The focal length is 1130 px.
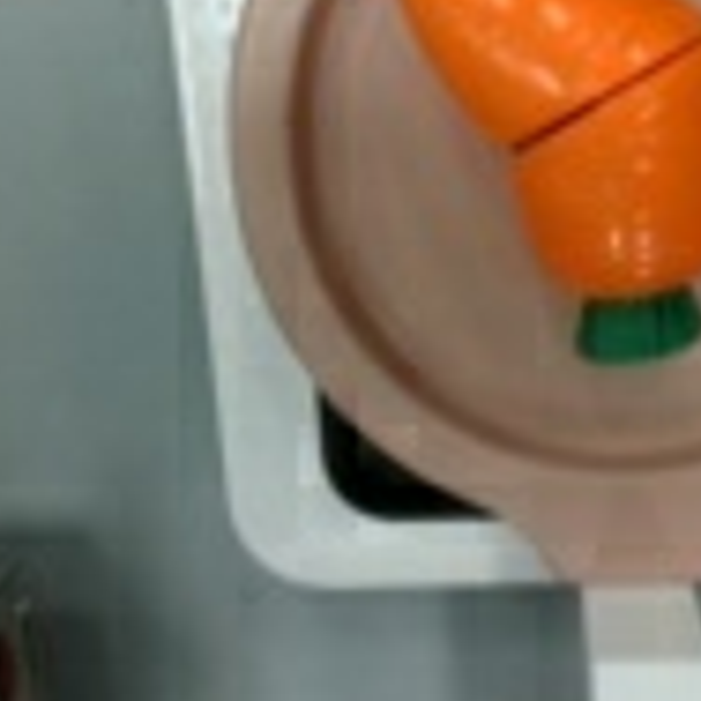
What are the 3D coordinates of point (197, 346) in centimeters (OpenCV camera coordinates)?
(-3.5, -0.1, 26.1)

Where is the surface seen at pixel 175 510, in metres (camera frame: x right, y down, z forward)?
(-0.041, 0.038, 0.272)

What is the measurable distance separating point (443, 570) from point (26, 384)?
11.0cm

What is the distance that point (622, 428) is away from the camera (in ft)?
0.67

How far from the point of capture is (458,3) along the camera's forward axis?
16.9 cm

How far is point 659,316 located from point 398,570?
0.268 feet

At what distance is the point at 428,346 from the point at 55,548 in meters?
0.12

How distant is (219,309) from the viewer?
0.22 m

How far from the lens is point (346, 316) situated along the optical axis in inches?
7.91

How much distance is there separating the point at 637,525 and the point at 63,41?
0.16m

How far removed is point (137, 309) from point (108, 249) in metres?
0.01

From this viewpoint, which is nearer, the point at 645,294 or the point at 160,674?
the point at 645,294

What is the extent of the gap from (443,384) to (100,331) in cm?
9.5

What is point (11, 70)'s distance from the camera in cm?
25.6

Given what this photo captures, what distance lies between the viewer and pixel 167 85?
0.25 metres

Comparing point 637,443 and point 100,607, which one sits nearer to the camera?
point 637,443

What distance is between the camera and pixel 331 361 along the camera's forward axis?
20.0 cm

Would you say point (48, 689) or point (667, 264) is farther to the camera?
point (48, 689)

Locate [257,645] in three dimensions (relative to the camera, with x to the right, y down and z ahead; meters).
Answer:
(-0.022, 0.072, 0.277)

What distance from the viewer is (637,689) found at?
0.18 meters

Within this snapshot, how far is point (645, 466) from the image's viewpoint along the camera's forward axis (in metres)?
0.20
